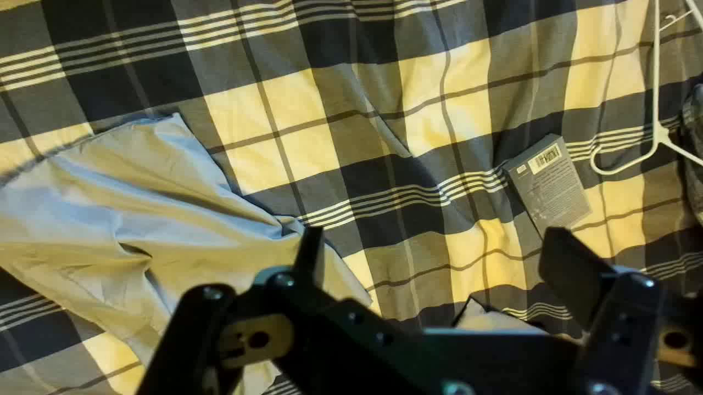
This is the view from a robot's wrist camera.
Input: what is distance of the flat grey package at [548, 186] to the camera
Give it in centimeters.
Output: 70.6 cm
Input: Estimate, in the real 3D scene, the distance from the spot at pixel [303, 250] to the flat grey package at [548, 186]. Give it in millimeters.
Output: 675 mm
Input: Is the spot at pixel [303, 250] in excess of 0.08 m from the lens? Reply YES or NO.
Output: YES
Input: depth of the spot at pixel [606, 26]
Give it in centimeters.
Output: 63.8 cm
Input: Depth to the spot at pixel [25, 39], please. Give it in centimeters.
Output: 50.7 cm
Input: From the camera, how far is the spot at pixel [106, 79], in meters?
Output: 0.532 m
